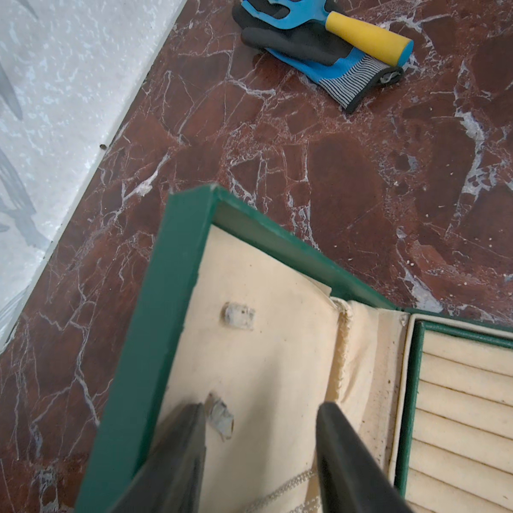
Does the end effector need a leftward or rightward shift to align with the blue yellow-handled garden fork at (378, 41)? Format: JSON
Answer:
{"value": "right"}
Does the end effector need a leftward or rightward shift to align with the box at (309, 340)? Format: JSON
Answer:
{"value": "right"}
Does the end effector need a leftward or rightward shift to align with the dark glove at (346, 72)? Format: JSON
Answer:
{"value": "right"}
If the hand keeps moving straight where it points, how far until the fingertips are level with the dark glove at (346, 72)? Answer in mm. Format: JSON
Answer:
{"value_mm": 323}
